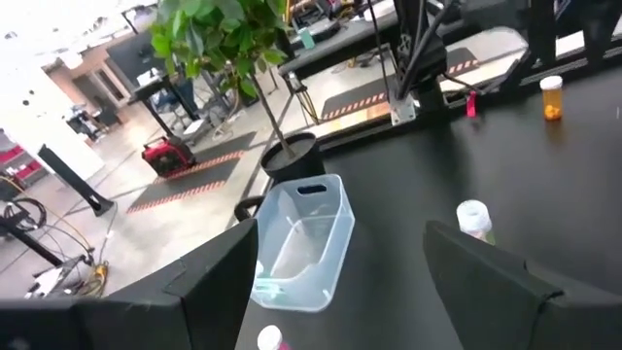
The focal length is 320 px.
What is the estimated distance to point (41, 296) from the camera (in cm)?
250.4

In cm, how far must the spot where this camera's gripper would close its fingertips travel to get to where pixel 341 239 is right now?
36.3

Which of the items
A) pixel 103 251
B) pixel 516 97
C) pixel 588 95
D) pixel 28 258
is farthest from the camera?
pixel 28 258

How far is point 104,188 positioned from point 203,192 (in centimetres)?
226.1

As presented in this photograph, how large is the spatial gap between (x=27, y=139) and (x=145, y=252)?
2.820m

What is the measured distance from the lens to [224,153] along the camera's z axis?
11.488 ft

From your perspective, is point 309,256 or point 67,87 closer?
point 309,256

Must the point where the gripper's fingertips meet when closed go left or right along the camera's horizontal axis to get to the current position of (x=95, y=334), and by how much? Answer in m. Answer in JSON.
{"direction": "left", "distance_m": 0.036}

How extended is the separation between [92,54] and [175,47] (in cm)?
524.6

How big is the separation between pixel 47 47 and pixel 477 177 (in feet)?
18.840

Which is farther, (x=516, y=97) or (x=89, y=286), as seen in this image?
(x=89, y=286)

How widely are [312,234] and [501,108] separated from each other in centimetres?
41.4

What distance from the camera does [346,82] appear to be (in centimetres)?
354.3

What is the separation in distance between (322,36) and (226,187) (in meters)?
2.019

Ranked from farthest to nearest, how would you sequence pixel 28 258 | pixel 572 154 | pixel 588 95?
1. pixel 28 258
2. pixel 588 95
3. pixel 572 154

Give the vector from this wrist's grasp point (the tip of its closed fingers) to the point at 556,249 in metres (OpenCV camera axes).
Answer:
(0.254, 0.059, 0.229)

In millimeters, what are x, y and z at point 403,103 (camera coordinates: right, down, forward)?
(199, -164, 695)

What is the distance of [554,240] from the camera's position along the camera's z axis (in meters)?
0.347

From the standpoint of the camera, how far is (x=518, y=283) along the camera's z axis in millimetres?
64

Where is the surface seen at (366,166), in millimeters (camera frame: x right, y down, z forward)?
(105, -22, 624)

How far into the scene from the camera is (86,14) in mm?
4222

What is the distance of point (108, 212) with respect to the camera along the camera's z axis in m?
3.703

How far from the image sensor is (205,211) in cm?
264.3

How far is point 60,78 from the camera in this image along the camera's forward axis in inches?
176.51

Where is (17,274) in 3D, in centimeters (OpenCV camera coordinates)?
(-297.6, 97.1, 312.6)

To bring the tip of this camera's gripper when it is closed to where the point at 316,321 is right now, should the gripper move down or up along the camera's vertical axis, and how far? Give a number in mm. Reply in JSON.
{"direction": "down", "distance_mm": 166}

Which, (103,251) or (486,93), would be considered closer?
(486,93)
